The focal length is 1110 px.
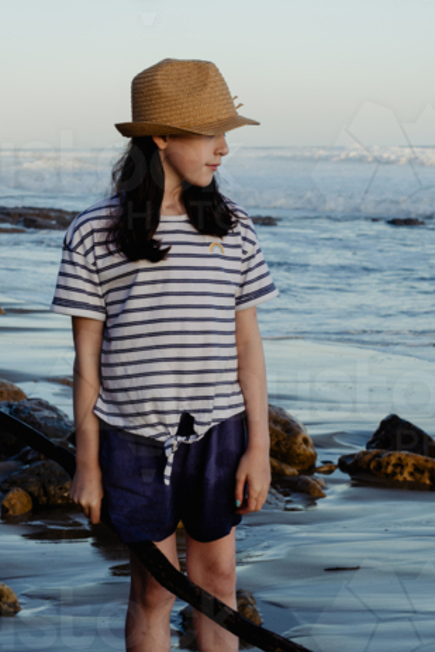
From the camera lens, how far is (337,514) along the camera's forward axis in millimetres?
5461

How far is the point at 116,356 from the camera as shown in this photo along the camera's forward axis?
2.45 metres

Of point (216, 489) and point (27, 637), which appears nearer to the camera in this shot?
point (216, 489)

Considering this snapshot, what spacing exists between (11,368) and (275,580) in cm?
459

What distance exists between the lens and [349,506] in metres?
5.61

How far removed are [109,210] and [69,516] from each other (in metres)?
2.92

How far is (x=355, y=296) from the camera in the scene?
15.3 metres

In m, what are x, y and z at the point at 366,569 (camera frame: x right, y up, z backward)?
(0.60, -0.97, -4.47)

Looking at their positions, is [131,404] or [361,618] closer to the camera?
[131,404]

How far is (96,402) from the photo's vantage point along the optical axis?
8.15 feet

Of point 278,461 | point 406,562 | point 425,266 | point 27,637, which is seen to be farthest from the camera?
point 425,266

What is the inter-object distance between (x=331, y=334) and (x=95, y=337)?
9268 mm

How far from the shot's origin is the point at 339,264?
20.2 metres

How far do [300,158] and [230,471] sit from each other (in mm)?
58269

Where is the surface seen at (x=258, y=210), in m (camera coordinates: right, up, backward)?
(1.52, 4.29, -41.10)

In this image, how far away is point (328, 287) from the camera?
1626 centimetres

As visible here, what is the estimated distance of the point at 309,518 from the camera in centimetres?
537

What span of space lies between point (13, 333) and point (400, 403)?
156 inches

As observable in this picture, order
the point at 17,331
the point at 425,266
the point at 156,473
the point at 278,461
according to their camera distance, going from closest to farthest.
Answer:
the point at 156,473
the point at 278,461
the point at 17,331
the point at 425,266

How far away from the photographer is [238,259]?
2539mm

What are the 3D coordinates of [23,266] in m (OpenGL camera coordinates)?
(-3.13, 0.96, -18.03)

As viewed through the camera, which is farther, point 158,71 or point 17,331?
point 17,331

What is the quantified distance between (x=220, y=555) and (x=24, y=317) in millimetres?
9301
